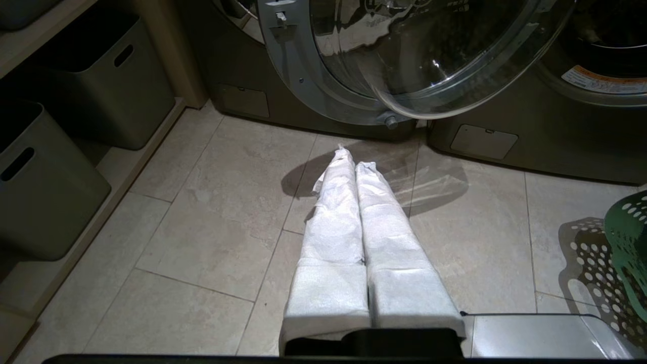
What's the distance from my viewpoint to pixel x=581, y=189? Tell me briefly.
103.5 cm or so.
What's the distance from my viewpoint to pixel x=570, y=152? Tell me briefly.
95.5 cm or so.
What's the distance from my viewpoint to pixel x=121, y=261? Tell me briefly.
92.4 cm or so.
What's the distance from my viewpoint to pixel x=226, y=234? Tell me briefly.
96.8 cm or so.
